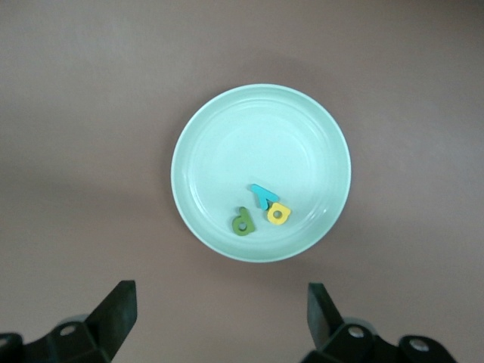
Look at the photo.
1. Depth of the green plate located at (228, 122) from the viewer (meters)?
0.327
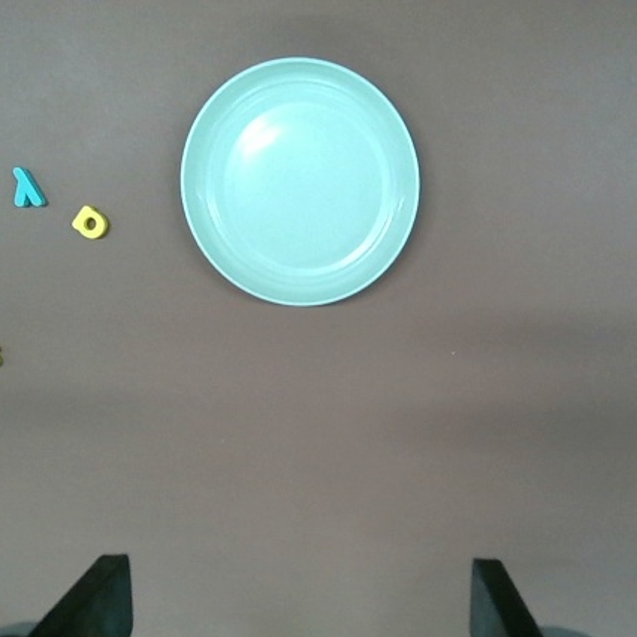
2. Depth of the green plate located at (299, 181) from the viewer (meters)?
0.499
